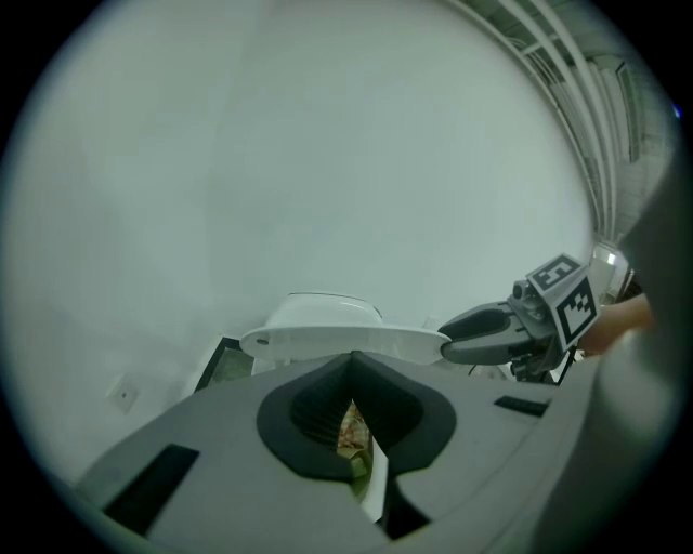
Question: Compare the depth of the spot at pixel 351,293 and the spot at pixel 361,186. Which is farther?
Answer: spot at pixel 351,293

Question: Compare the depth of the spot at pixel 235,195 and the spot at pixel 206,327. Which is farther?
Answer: spot at pixel 206,327

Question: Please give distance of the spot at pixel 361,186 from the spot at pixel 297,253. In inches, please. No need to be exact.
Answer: 14

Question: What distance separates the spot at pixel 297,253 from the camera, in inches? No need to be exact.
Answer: 24

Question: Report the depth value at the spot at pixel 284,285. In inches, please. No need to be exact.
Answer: 26

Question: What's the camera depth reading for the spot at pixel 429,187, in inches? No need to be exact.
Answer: 22

